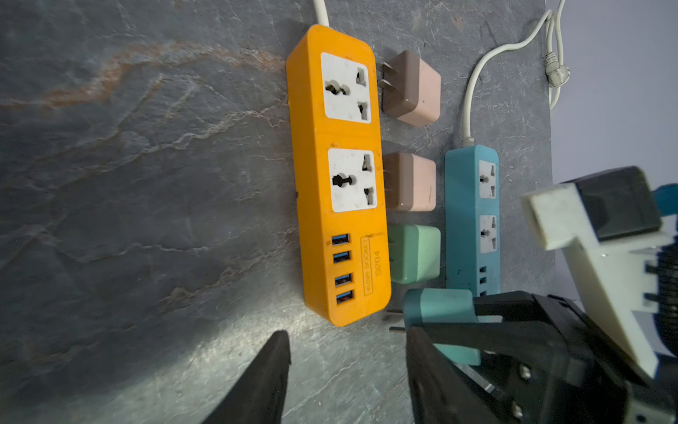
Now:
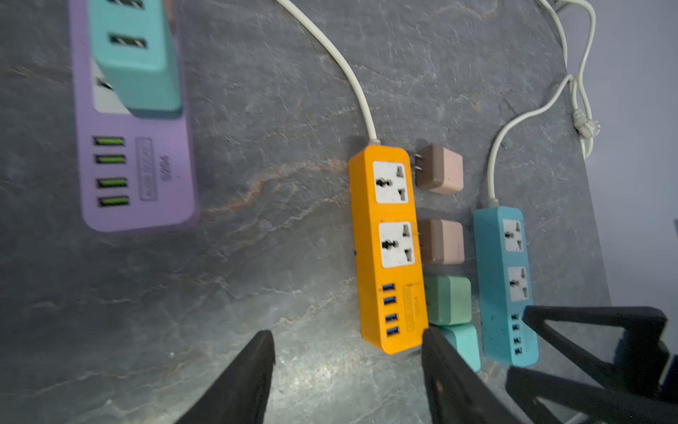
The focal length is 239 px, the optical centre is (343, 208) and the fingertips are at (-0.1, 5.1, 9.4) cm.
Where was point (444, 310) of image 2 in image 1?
[409, 267]
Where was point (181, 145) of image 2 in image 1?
out of view
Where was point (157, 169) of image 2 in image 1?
out of view
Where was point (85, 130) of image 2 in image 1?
out of view
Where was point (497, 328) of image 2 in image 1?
[464, 283]
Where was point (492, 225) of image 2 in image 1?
[467, 167]
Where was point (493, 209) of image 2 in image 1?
[470, 148]
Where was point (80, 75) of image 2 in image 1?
out of view
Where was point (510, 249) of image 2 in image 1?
[483, 196]
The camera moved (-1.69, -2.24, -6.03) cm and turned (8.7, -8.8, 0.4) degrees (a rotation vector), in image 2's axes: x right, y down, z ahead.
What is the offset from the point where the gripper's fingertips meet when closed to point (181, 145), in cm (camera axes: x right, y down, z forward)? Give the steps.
Match in image 1: out of view, so can't triangulate
Estimated depth ≈ 14.4 cm
Right of the camera ≈ -9.8 cm
Down from the camera ≈ -3.6 cm
Offset = (right, down, depth) - fingertips = (-9.8, -3.6, 14.4) - (-0.1, 5.1, 9.4) = (-9.7, -8.7, 5.0) cm
Between the fingers? no
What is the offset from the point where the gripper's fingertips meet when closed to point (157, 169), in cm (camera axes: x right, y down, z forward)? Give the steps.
Match in image 1: out of view, so can't triangulate
Estimated depth ≈ 13.7 cm
Right of the camera = (x - centre x) · depth / focal length = (157 - 343) · 13.7 / 239 = -10.7 cm
Down from the camera = (y - centre y) · depth / focal length = (169 - 208) · 13.7 / 239 = -2.2 cm
Offset = (right, down, depth) - fingertips = (-10.7, -2.2, 13.7) - (-0.1, 5.1, 9.4) = (-10.6, -7.3, 4.3) cm
Between the fingers? no
